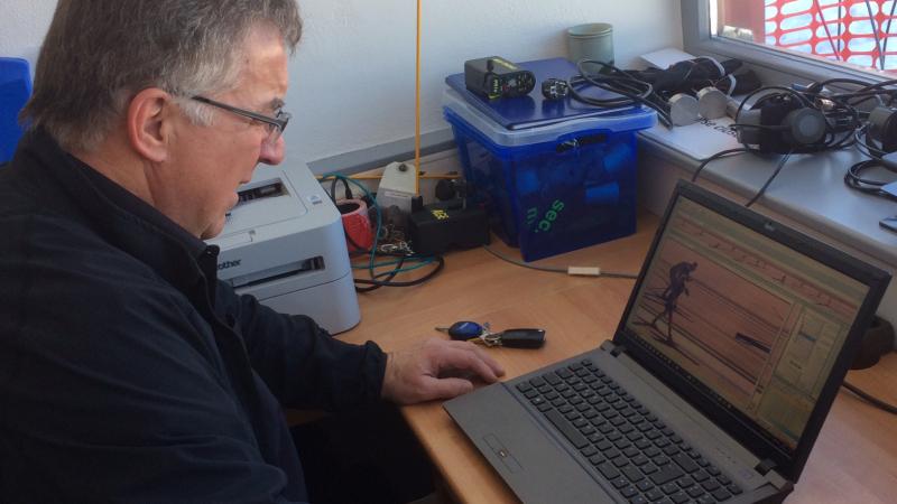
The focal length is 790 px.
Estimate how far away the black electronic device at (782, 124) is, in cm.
131.6
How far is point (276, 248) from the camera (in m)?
1.228
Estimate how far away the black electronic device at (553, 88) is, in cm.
143.7
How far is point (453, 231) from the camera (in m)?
1.475
